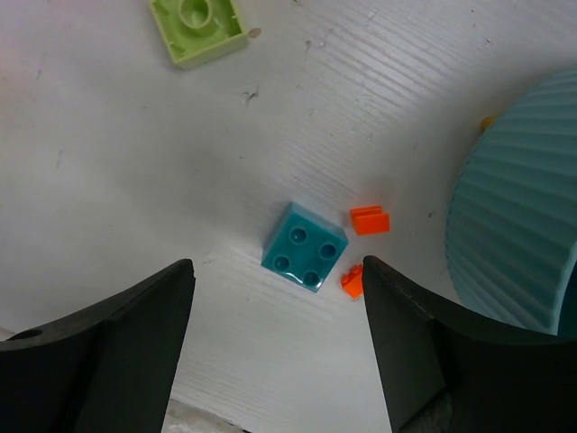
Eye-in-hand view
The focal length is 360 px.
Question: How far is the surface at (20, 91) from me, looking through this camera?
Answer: approx. 16.6 centimetres

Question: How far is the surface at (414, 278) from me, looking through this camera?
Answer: approx. 19.5 centimetres

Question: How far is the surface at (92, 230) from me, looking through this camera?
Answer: approx. 18.6 centimetres

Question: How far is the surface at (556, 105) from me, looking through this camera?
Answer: approx. 12.3 centimetres

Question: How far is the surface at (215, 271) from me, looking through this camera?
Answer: approx. 19.3 centimetres

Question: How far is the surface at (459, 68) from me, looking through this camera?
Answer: approx. 16.5 centimetres

